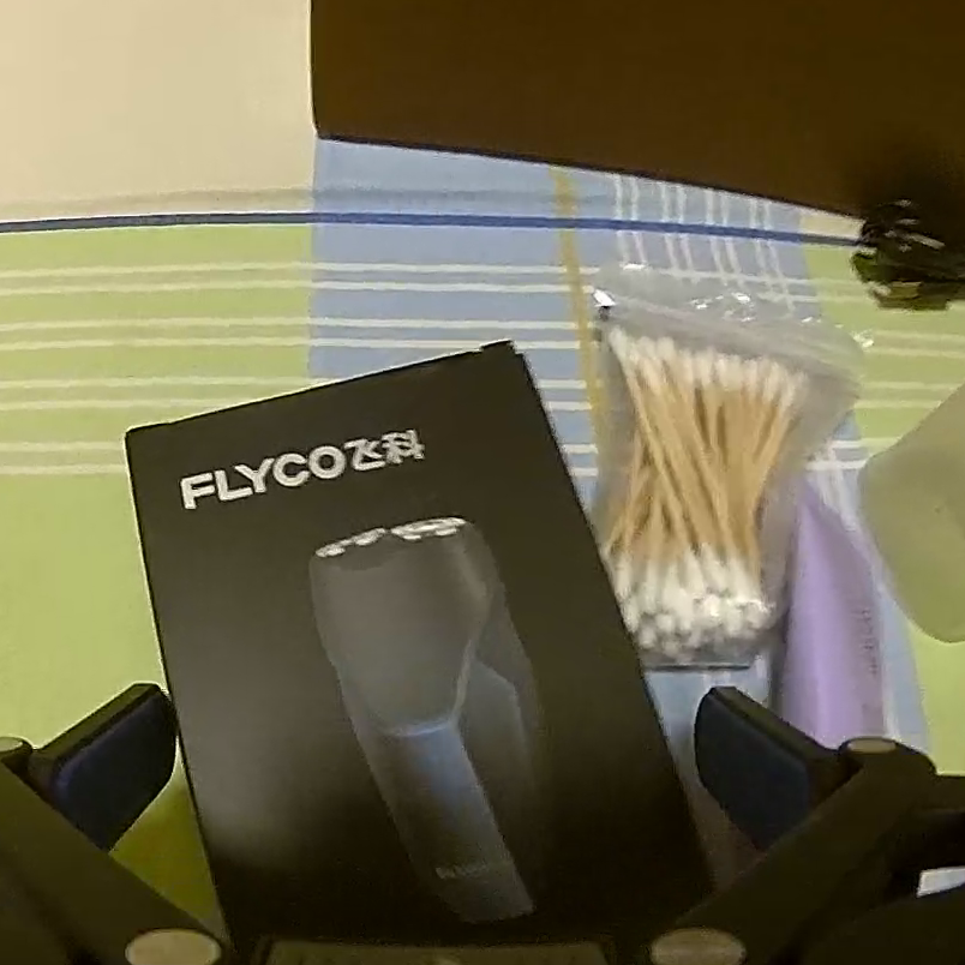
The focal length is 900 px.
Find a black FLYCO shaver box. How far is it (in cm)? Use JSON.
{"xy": [411, 629], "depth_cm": 14.7}
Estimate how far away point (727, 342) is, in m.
0.211
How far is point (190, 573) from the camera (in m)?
0.148
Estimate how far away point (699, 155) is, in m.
0.238
